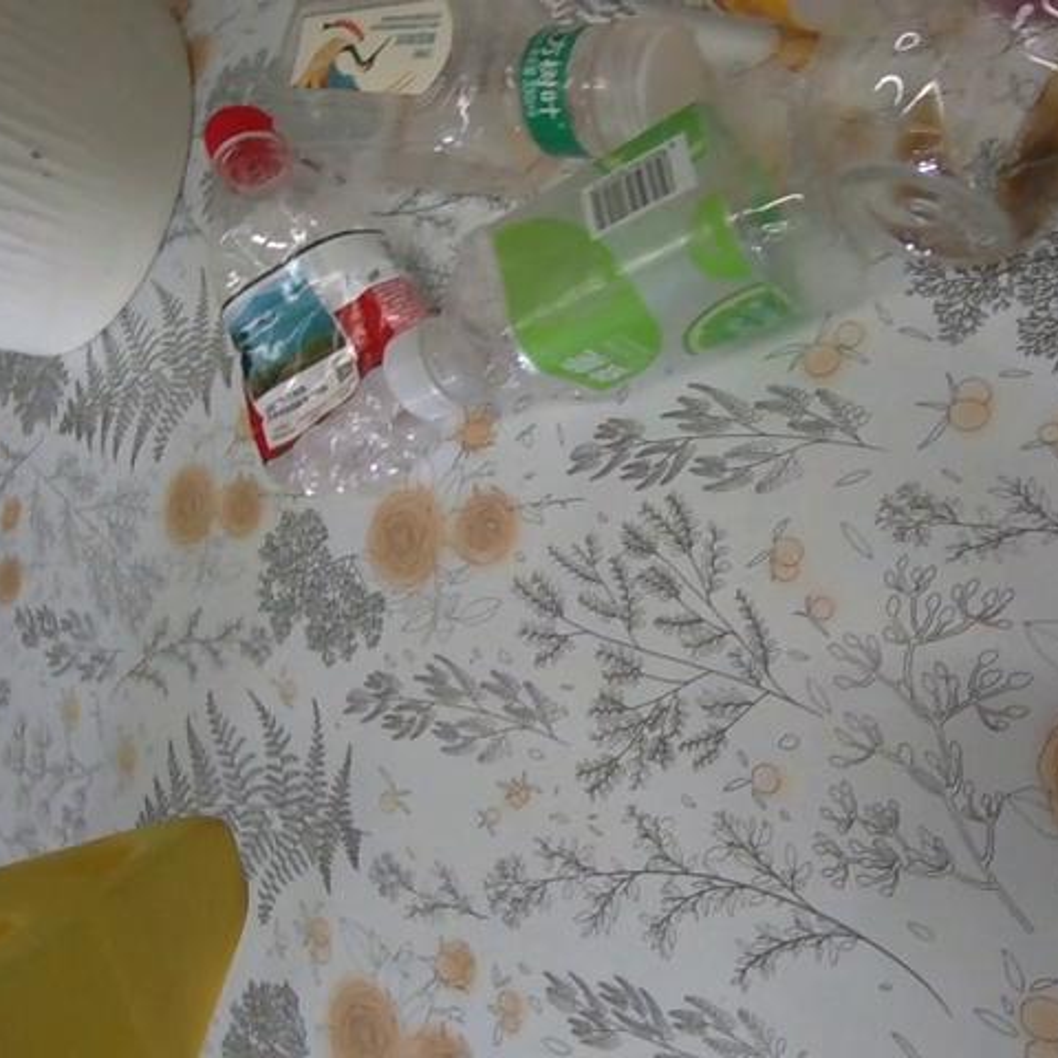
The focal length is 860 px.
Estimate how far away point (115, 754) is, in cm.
42.9
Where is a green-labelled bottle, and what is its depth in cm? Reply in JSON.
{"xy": [624, 265], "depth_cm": 23.5}
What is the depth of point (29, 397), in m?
0.505
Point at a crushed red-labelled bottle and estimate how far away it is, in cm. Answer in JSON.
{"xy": [305, 353], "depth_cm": 33.1}
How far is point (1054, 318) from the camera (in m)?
0.233
